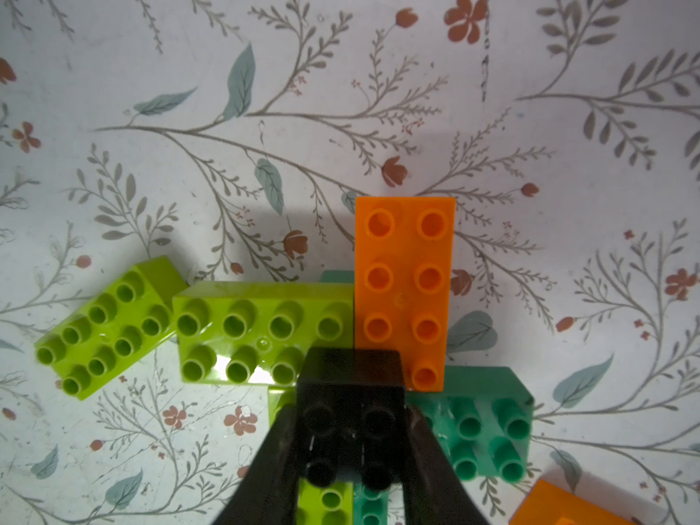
Not the pixel distance, the real one: how far is the lime brick at (261, 331) from the orange brick at (405, 281)?
53 mm
how far away is the orange brick at (405, 281) from the camera in this shot
97 mm
In the actual world, the dark green brick at (479, 418) is how far from the small black lego brick at (352, 377)?
54 mm
Find the real distance, not the image one, between the surface at (498, 156) and the surface at (220, 321).
128 mm
Compute the depth of the surface at (345, 385) in camera coordinates.
83 mm
Okay, how far behind the small black lego brick at (352, 377) does the dark green brick at (479, 418) sit?
21 mm
